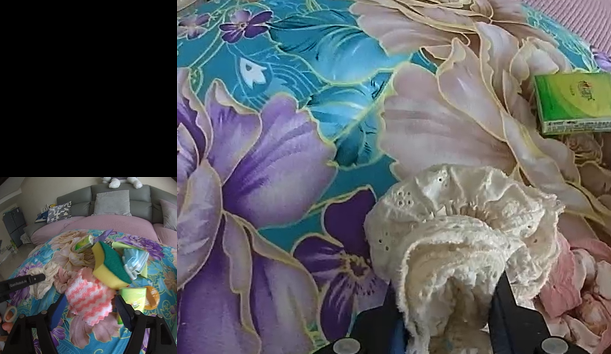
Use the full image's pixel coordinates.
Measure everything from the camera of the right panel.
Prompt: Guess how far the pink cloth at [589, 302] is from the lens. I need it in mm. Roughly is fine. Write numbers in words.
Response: One hundred forty-seven millimetres

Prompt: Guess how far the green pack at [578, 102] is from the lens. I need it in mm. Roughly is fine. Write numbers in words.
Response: Two hundred fifteen millimetres

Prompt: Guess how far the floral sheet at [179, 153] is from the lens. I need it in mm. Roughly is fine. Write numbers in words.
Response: One hundred seventy-one millimetres

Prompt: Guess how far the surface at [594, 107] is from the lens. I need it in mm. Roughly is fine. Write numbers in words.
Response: Two hundred ten millimetres

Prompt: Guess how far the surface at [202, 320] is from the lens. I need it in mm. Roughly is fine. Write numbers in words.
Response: One hundred twenty-seven millimetres

